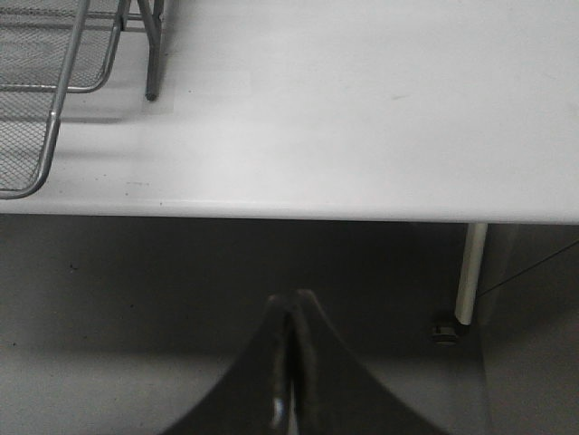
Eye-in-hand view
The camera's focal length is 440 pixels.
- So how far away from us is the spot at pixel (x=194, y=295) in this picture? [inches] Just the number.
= 43.4
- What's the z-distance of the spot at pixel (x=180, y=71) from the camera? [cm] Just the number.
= 45.2
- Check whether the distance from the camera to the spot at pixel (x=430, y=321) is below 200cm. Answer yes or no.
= Yes
